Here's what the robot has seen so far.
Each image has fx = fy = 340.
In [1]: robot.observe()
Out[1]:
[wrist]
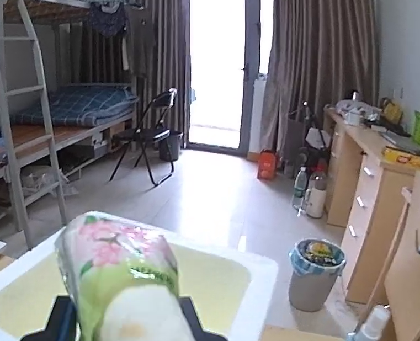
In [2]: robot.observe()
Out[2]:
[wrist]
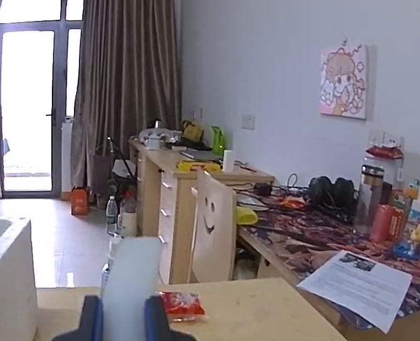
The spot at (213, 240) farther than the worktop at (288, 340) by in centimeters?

61 cm

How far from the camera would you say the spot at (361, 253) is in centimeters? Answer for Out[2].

83 cm

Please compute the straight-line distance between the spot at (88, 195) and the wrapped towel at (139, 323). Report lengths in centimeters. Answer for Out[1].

251 cm

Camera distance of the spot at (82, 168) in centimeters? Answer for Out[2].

341 cm

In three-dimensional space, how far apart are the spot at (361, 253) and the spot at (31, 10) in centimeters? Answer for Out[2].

388 cm

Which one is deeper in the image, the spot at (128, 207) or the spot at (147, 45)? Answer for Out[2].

the spot at (147, 45)

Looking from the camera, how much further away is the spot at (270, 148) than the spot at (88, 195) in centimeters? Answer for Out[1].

103 cm

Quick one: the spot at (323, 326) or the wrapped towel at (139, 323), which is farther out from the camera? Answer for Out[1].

the spot at (323, 326)

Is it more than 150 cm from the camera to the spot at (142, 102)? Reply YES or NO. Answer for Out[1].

YES

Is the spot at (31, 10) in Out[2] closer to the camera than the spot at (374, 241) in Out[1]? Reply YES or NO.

NO

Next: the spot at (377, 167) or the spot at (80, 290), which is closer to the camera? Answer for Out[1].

the spot at (80, 290)

